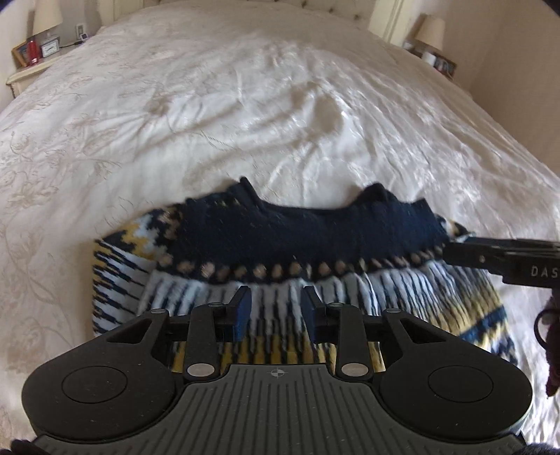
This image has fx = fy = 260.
3D distance between the spot at (x=418, y=264) and the spot at (x=371, y=159) (centimeters)	15.4
distance from the spot at (x=273, y=250) to the spot at (x=253, y=66) (centimeters)	44.5
estimated 3D distance, the spot at (x=307, y=258) to the spot at (x=480, y=233) (centimeters)	25.5
the spot at (x=418, y=264)/the spot at (x=464, y=58) closer to camera	spot at (x=418, y=264)
